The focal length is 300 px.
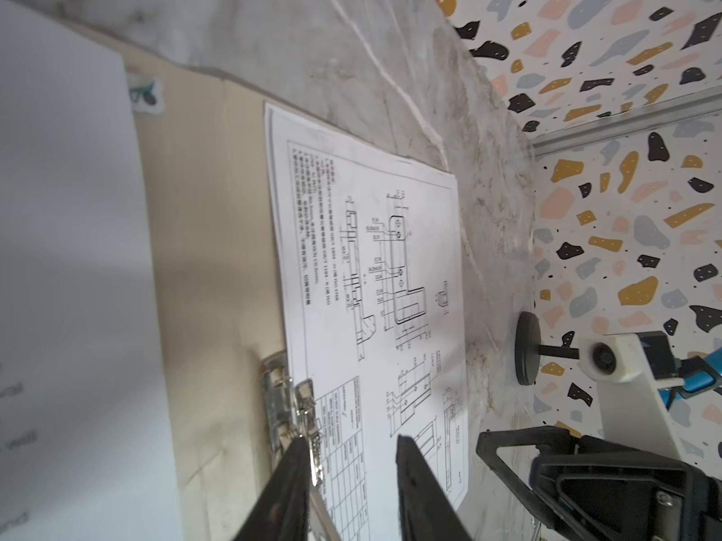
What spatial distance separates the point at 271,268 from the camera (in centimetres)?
13.5

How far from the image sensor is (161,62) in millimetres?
104

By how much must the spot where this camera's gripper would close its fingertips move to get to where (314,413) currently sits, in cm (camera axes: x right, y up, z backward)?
(-2.1, -1.3, -5.8)

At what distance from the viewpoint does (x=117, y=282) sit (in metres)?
0.091

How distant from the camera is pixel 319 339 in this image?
15.5cm

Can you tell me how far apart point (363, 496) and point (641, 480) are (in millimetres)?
154

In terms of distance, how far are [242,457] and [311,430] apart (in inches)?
1.44

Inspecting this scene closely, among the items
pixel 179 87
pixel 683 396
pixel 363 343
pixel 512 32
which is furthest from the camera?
pixel 683 396

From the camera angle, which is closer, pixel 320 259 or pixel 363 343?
pixel 320 259

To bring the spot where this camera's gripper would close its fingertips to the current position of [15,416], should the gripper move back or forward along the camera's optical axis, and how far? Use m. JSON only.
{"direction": "back", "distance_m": 0.018}

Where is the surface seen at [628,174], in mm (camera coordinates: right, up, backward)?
(468, 156, -545)

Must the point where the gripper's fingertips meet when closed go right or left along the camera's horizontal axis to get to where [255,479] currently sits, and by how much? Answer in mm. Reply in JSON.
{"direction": "left", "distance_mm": 43}

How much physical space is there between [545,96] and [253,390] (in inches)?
22.01

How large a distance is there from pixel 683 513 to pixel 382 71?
0.289 metres

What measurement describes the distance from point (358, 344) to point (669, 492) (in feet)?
0.586

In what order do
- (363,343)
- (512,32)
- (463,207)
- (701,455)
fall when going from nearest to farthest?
(363,343) → (463,207) → (512,32) → (701,455)

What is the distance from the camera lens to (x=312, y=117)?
0.516 feet

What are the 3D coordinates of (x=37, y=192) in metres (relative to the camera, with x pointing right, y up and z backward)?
(-0.085, 0.019, -0.079)

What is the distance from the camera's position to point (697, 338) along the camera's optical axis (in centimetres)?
50.2

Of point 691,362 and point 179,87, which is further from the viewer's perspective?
point 691,362

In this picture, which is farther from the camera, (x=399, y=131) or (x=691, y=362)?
(x=691, y=362)

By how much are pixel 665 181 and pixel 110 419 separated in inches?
29.42

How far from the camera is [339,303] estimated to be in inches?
6.61

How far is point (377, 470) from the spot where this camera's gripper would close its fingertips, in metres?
0.120

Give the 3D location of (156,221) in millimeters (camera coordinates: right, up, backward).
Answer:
(-68, 15, -100)

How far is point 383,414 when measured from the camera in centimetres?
19.9

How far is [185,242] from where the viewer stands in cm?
10.7
